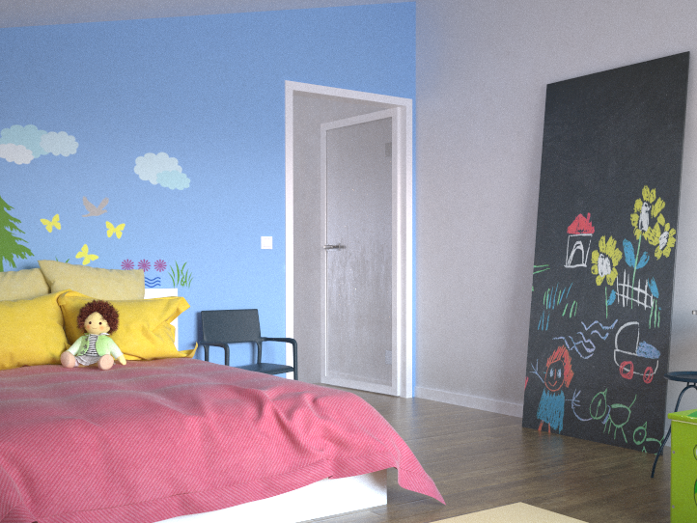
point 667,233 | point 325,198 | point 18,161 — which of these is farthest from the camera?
point 325,198

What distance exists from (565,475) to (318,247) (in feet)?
12.6

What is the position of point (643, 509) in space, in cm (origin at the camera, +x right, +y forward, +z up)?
(113, 319, -95)

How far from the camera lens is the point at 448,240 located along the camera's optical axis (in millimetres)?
5821

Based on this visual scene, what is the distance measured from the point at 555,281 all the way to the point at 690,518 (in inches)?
83.5

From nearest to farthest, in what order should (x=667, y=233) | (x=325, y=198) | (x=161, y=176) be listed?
1. (x=667, y=233)
2. (x=161, y=176)
3. (x=325, y=198)

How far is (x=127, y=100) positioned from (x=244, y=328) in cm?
150

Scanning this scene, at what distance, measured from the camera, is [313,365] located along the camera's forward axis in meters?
7.28

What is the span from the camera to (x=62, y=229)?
475 centimetres

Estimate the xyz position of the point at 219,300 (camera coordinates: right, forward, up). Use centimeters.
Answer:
(-79, 526, -24)

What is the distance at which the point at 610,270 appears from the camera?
14.8ft

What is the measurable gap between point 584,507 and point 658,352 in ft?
4.12

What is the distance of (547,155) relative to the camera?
196 inches

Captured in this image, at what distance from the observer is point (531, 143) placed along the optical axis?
17.0ft

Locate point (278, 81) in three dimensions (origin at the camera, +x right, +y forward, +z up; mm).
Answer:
(-443, 5510, 1145)

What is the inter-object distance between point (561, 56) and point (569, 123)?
429 millimetres

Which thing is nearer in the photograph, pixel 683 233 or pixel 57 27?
pixel 683 233

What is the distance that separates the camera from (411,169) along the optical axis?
6093 millimetres

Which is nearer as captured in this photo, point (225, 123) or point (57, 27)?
point (57, 27)

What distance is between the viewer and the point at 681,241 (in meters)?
4.31

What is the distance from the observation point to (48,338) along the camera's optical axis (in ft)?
13.2

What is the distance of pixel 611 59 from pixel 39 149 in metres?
3.15

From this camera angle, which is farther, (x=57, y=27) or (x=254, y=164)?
(x=254, y=164)
